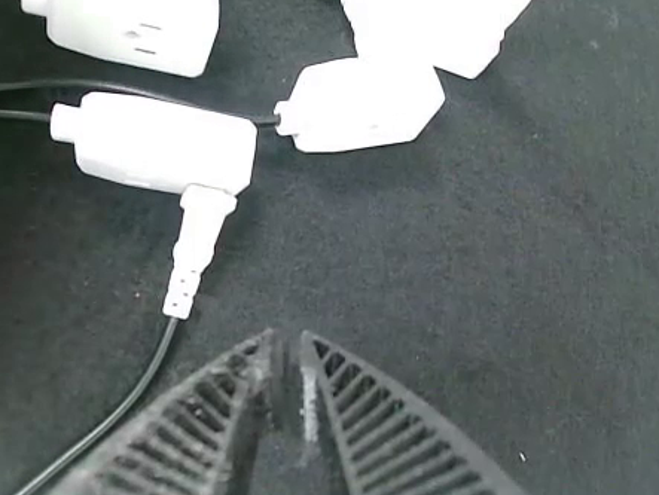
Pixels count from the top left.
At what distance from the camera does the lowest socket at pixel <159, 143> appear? approx. 18.1 centimetres
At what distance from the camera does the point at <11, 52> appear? approx. 20.2 centimetres
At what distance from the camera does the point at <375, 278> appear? approx. 22.6 centimetres
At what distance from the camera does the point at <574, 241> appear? approx. 26.1 centimetres
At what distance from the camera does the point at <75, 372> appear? approx. 18.6 centimetres
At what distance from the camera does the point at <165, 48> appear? approx. 20.2 centimetres
